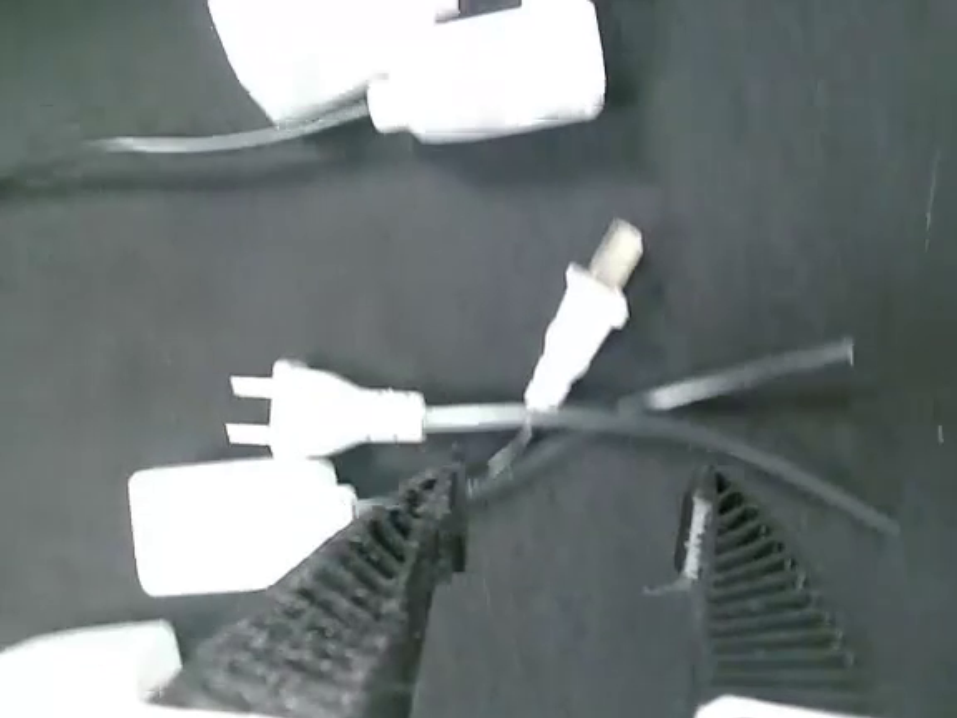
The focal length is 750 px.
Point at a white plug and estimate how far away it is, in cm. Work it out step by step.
Position in the image: (324, 413)
Edge pixels: (326, 373), (326, 456)
Apparent span = 456 − 373 = 83 px
True span ≈ 2.2 cm
Depth = focal length × true span ÷ apparent span = 750 × 2.2 ÷ 83 = 19.9 cm
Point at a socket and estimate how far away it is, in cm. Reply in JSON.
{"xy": [233, 526], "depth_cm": 18.9}
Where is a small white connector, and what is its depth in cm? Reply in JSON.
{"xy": [584, 308], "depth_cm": 18.3}
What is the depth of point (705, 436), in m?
0.196
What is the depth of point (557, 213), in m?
0.199
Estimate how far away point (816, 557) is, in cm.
19.5
